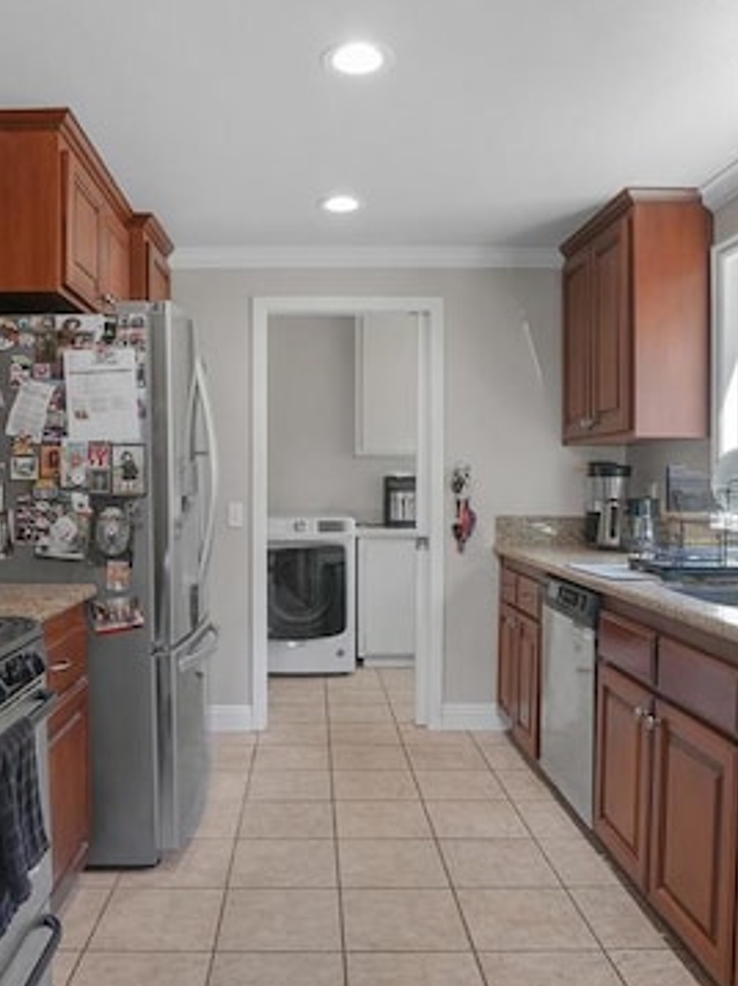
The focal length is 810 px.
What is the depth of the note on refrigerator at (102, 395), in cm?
241.6
